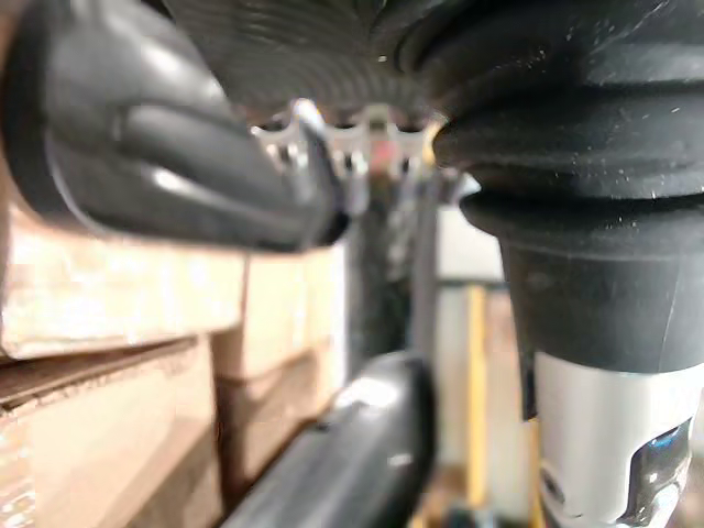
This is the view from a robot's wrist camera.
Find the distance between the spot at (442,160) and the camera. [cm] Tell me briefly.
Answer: In this image, the depth of the spot at (442,160) is roughly 7.8 centimeters.
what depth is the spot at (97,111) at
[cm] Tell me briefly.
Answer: The range from the camera to the spot at (97,111) is 15.1 centimeters.
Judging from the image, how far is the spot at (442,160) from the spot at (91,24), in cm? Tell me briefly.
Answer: The spot at (91,24) lies at a distance from the spot at (442,160) of about 17.2 centimeters.
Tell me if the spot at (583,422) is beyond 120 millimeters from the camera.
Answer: no
